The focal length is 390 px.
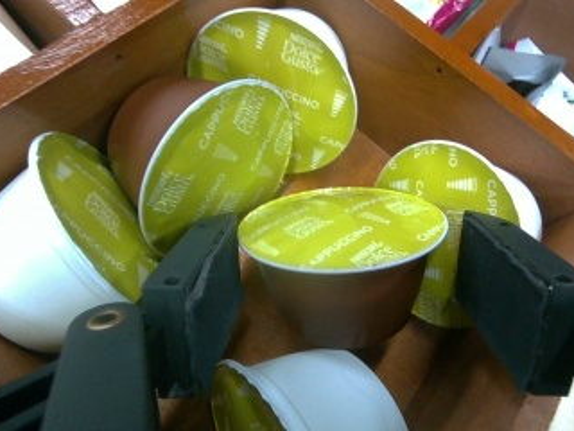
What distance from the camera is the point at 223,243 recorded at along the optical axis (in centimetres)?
8.1

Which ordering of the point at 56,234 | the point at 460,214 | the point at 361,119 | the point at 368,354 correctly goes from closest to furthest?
the point at 56,234 → the point at 460,214 → the point at 368,354 → the point at 361,119

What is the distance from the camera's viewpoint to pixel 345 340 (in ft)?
0.31

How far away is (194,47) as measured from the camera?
11.3 cm

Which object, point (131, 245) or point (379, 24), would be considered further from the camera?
point (379, 24)

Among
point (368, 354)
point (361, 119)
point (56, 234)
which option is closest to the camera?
point (56, 234)

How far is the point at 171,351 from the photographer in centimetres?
6.6

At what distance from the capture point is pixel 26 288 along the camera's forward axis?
7.7 centimetres

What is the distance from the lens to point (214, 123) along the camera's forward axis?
0.09 metres

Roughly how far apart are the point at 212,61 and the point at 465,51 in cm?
7.4

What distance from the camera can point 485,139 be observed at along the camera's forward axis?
11.4 cm

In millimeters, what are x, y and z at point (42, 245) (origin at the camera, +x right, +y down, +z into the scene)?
(-46, 6, 76)

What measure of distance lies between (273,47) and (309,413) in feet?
0.29

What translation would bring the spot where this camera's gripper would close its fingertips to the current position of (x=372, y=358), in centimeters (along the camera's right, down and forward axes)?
(1.0, 3.8, 0.9)

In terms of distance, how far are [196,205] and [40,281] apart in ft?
0.11

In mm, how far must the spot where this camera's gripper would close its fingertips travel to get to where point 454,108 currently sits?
52

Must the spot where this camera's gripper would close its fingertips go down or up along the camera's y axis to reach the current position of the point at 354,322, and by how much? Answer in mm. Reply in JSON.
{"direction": "down", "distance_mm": 17}

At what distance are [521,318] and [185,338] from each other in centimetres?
5.9

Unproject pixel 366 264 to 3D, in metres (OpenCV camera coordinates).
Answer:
(0.015, 0.009, 0.070)

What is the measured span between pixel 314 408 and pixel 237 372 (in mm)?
17

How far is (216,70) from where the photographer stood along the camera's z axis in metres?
0.12

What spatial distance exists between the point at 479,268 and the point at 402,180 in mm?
38

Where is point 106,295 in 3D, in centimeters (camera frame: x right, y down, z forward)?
(-3.5, 1.6, 7.8)

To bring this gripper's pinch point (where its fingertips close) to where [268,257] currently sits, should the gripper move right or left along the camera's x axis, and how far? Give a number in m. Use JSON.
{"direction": "left", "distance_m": 0.021}

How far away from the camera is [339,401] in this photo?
79 millimetres

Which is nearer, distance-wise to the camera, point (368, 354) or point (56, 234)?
point (56, 234)
